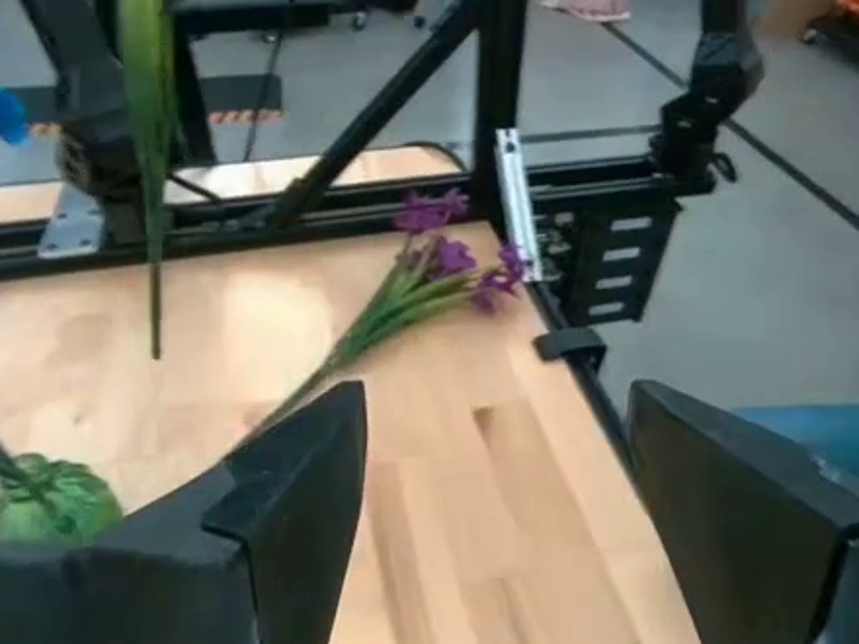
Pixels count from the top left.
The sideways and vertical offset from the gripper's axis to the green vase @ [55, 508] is 23.4cm to the left and 17.6cm down.
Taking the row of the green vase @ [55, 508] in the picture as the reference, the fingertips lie above it.
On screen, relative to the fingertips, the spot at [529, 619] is lower.
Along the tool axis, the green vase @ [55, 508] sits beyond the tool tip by 20.5cm.
